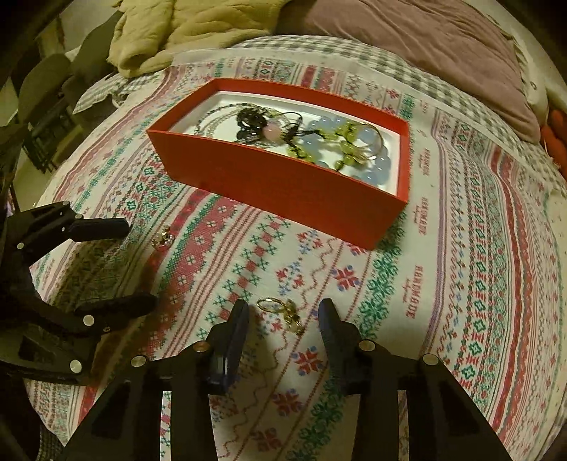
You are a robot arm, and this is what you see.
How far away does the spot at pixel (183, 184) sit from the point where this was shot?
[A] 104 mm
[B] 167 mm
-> [B]
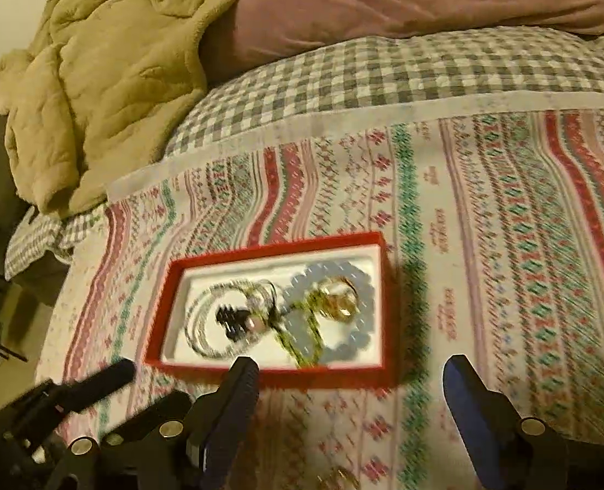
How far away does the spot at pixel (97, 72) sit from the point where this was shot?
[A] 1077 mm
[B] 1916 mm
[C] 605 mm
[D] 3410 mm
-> [C]
